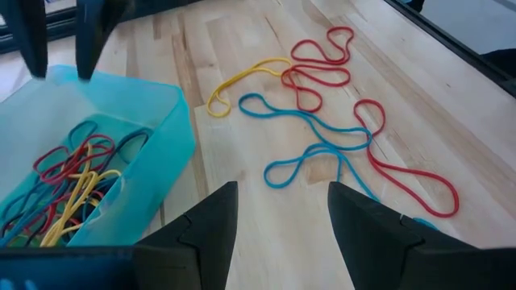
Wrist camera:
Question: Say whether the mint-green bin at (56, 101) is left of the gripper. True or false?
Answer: true

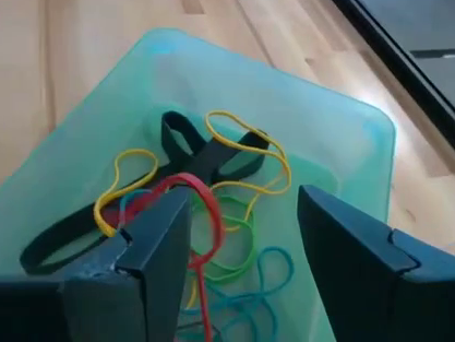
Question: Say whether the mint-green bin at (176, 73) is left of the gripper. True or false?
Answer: true

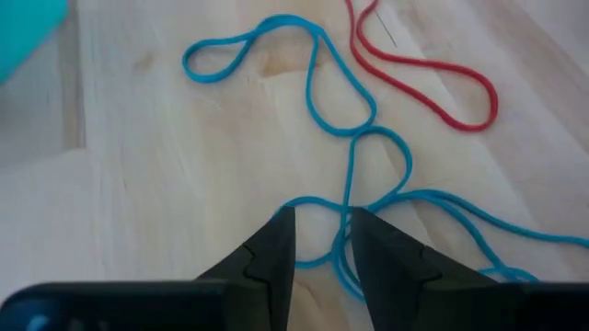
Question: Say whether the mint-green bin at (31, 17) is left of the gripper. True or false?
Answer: true

